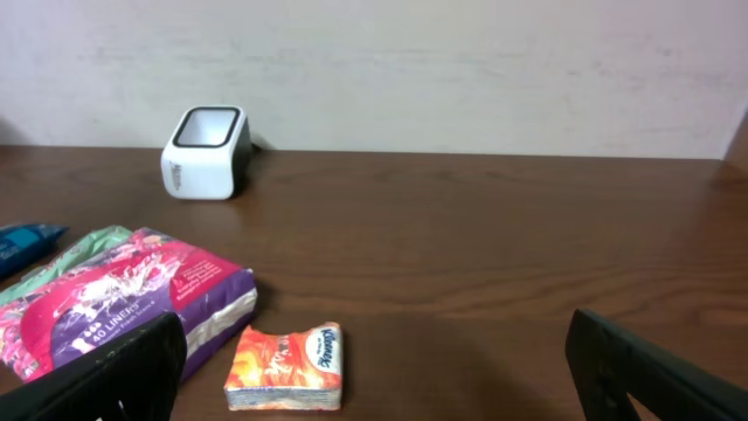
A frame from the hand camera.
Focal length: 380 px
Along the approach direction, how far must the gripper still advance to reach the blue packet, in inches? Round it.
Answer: 9 inches.
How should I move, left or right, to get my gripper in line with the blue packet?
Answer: Left.
